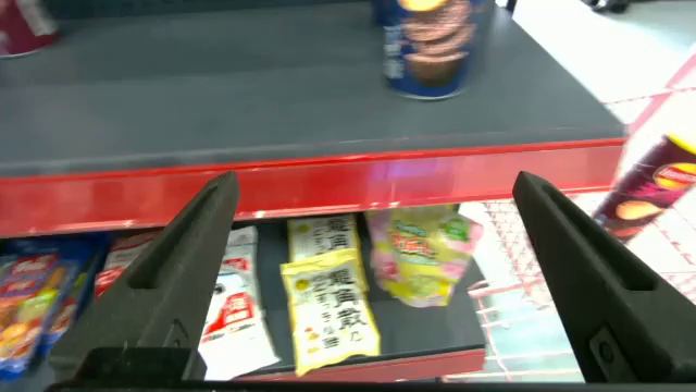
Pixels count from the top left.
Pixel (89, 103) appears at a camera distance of 11in.
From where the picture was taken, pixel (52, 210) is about 9in away.
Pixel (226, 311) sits 20in from the camera.
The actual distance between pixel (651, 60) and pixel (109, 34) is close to 116in.
